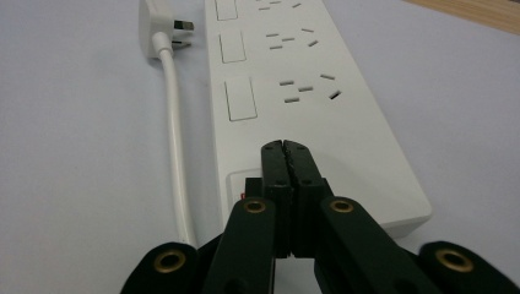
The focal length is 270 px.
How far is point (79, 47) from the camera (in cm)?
21.3
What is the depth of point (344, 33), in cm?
20.9
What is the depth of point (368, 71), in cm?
18.5
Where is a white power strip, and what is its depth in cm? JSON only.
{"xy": [307, 92], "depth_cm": 14.2}
